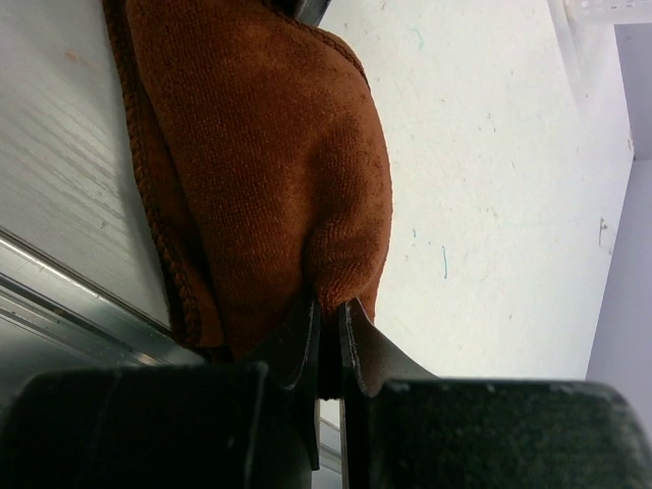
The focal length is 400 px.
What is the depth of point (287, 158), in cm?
12.8
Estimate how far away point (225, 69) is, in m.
0.121
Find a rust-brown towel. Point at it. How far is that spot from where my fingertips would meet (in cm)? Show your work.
Where the fingertips would meet: pixel (330, 299), depth ~ 14.9 cm
Rust-brown towel: pixel (261, 165), depth ~ 12.6 cm
Ahead = object depth - fingertip depth = 12.6 - 14.9 = -2.3 cm
Right of the fingertips ~ -2.2 cm
Down from the fingertips ~ -4.5 cm
Straight-line distance = sqrt(ahead**2 + right**2 + down**2) = sqrt((-2.3)**2 + (-2.2)**2 + (-4.5)**2) = 5.5 cm
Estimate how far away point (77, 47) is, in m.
0.128
